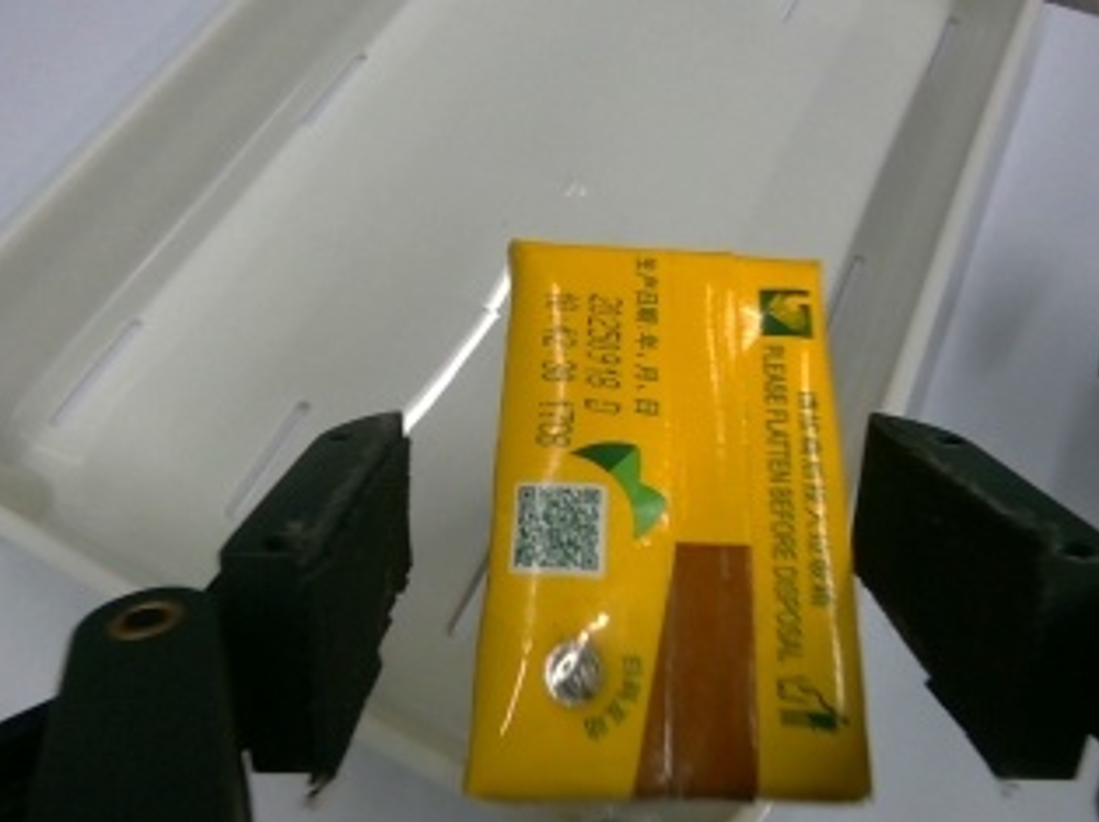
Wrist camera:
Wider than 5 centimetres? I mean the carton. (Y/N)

N

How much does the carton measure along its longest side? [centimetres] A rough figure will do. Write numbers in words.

Six centimetres

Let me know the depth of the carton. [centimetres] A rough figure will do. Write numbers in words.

Eight centimetres

